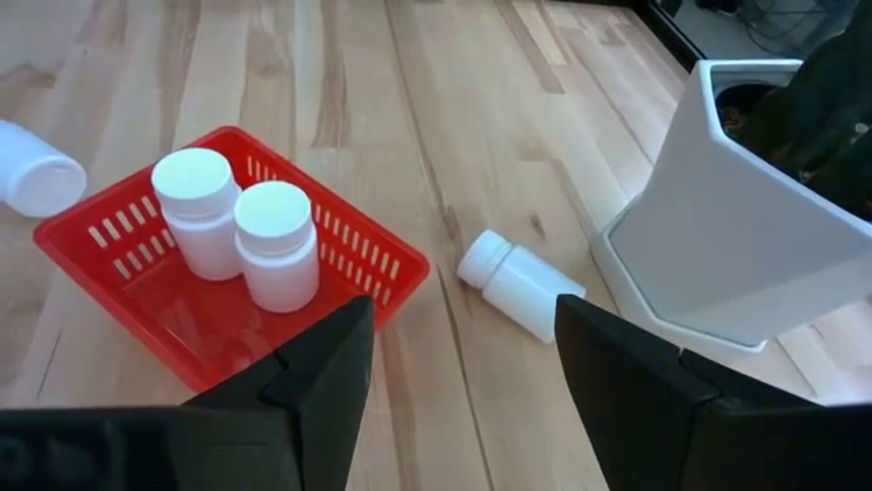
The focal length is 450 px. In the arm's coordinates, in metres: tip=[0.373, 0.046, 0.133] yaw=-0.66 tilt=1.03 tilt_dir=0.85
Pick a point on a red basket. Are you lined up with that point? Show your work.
Red basket: pixel (195, 319)
Where the gripper would land, going straight down: (421, 459)
Error right in the picture: about -0.127 m
Error up in the picture: about 0.065 m
Picture right, in the arm's axes = (cos(yaw), sin(yaw)) = (cos(-0.66), sin(-0.66)) = (0.790, -0.613)
Picture up, in the arm's axes = (-sin(yaw), cos(yaw)) = (0.613, 0.790)
Move = error right * picture right + error up * picture up = -0.127 * (0.790, -0.613) + 0.065 * (0.613, 0.790) = (-0.060, 0.129) m
Target = tip + move = (0.373, 0.046) + (-0.060, 0.129) = (0.313, 0.175) m
Length of the move = sqrt((-0.060)^2 + 0.129^2) = 0.142 m
Lined up (within 0.02 m)? 0.142 >= 0.02, so no
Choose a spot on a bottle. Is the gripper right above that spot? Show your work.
Bottle: pixel (519, 281)
Where the gripper would land, going straight down: (421, 459)
Error right in the picture: about 0.052 m
Error up in the picture: about 0.088 m
Picture right, in the arm's axes = (cos(yaw), sin(yaw)) = (cos(-0.66), sin(-0.66)) = (0.790, -0.613)
Picture up, in the arm's axes = (-sin(yaw), cos(yaw)) = (0.613, 0.790)
Move = error right * picture right + error up * picture up = 0.052 * (0.790, -0.613) + 0.088 * (0.613, 0.790) = (0.095, 0.038) m
Target = tip + move = (0.373, 0.046) + (0.095, 0.038) = (0.468, 0.084) m
Length of the move = sqrt(0.095^2 + 0.038^2) = 0.102 m
Lined up (within 0.02 m)? 0.102 >= 0.02, so no
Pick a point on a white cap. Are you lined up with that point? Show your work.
White cap: pixel (274, 205)
Where the gripper would land, going straight down: (421, 459)
Error right in the picture: about -0.080 m
Error up in the picture: about 0.091 m
Picture right, in the arm's axes = (cos(yaw), sin(yaw)) = (cos(-0.66), sin(-0.66)) = (0.790, -0.613)
Picture up, in the arm's axes = (-sin(yaw), cos(yaw)) = (0.613, 0.790)
Move = error right * picture right + error up * picture up = -0.080 * (0.790, -0.613) + 0.091 * (0.613, 0.790) = (-0.007, 0.121) m
Target = tip + move = (0.373, 0.046) + (-0.007, 0.121) = (0.366, 0.167) m
Length of the move = sqrt((-0.007)^2 + 0.121^2) = 0.121 m
Lined up (within 0.02 m)? 0.121 >= 0.02, so no
